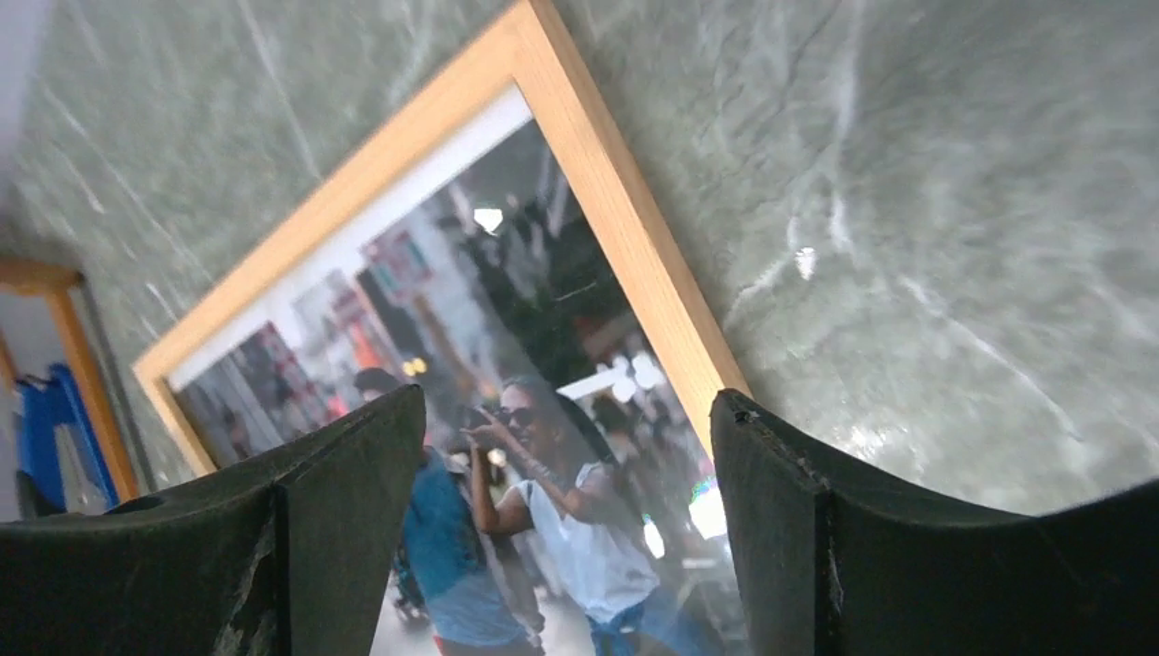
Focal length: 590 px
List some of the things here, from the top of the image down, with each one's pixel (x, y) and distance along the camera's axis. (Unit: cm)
- wooden picture frame: [529, 49], 21.6 cm
- wooden picture frame: [53, 284], 46.4 cm

